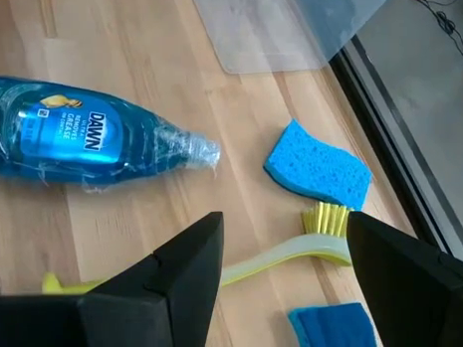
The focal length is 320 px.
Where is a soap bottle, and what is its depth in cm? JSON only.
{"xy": [66, 133], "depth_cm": 21.5}
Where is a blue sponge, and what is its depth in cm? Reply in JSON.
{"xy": [319, 173], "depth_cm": 31.8}
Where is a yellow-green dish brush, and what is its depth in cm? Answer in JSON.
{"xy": [269, 258], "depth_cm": 25.8}
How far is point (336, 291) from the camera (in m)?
0.29
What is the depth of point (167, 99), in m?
0.31
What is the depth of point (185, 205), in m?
0.27
